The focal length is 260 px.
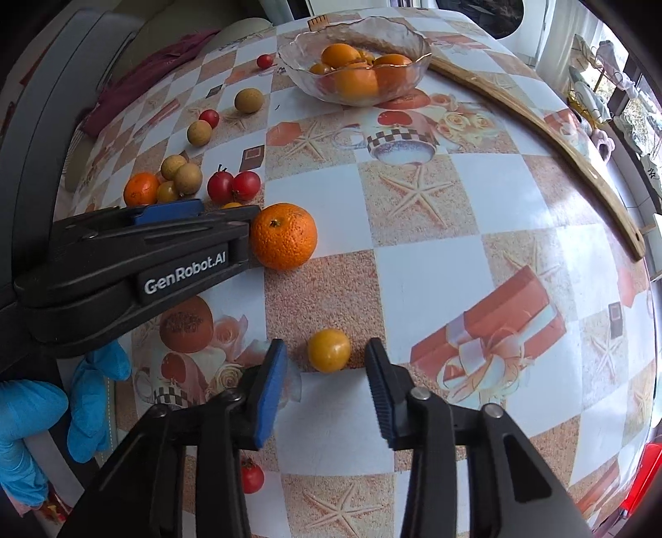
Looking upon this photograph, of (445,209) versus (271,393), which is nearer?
(271,393)

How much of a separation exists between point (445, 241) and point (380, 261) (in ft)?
0.131

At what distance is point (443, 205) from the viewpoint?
0.446 ft

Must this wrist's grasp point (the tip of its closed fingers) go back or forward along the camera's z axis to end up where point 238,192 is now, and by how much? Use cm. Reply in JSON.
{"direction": "forward", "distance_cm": 2.4}

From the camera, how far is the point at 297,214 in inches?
4.96

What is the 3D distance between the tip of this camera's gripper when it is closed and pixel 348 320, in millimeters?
20

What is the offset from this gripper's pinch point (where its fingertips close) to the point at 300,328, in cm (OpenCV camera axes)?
(-1.5, -1.2, 0.7)

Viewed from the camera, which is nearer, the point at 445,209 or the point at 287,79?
the point at 445,209

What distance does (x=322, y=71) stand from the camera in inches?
6.46

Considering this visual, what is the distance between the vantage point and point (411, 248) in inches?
5.29

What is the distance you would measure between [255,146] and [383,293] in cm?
15.3

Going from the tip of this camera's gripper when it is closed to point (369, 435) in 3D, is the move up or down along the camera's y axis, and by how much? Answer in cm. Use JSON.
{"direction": "down", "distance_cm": 4.3}

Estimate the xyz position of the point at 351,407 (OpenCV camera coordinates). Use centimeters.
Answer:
(1.3, 6.5, 12.0)

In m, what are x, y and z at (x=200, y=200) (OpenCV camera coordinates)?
(-0.091, -0.060, 0.164)

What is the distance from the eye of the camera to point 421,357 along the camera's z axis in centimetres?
11.9

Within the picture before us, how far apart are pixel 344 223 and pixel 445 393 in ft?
0.362

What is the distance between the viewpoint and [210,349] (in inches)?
5.70

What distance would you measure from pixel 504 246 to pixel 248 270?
15.7cm

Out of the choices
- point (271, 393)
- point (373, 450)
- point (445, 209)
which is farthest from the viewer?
point (445, 209)

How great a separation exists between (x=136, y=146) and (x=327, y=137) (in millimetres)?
289

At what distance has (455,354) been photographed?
11.5 cm

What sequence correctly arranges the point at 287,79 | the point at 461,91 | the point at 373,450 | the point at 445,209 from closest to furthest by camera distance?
the point at 373,450 < the point at 445,209 < the point at 461,91 < the point at 287,79

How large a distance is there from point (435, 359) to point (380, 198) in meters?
0.097

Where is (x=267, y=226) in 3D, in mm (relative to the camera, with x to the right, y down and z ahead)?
(-29, -28, 123)

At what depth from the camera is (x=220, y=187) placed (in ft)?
0.511

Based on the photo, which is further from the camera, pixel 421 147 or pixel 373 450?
pixel 421 147

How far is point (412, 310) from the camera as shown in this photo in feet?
0.415
